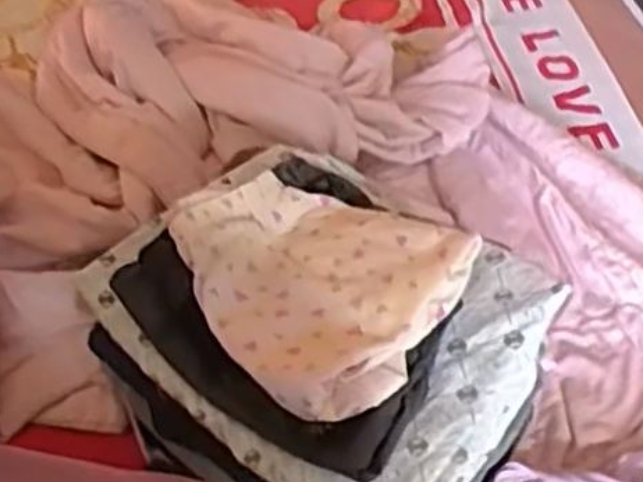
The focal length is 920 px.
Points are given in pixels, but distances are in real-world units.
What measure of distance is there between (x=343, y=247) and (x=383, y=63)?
0.486 meters

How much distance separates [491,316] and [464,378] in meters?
0.049

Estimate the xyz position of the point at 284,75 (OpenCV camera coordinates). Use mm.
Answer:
(-40, -180, 1016)

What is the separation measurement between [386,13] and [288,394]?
860mm

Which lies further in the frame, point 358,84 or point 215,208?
point 358,84

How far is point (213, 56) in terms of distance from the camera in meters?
1.067

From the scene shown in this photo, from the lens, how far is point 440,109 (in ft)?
3.471

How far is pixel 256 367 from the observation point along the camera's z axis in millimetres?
568

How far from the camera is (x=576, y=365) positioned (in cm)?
85.6

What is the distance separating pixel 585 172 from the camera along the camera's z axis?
40.87 inches

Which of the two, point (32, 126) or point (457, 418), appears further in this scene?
point (32, 126)

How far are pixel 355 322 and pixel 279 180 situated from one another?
157 millimetres

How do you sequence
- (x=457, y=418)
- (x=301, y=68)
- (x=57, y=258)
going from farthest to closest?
1. (x=301, y=68)
2. (x=57, y=258)
3. (x=457, y=418)

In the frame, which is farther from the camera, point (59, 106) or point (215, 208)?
point (59, 106)

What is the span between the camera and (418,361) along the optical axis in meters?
0.587

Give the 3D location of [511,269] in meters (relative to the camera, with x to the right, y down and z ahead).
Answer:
(0.130, 0.020, 0.634)

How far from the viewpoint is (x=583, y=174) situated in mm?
1032

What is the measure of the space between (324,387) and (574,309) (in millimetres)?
434

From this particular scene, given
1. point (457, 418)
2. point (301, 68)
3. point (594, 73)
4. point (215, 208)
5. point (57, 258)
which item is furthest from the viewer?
point (594, 73)

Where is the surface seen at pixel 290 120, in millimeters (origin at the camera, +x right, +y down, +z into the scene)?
(-34, -128, 991)

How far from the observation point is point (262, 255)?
2.102 ft

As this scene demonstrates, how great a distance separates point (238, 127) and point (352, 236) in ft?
1.302

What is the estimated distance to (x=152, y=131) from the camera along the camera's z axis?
3.214 ft
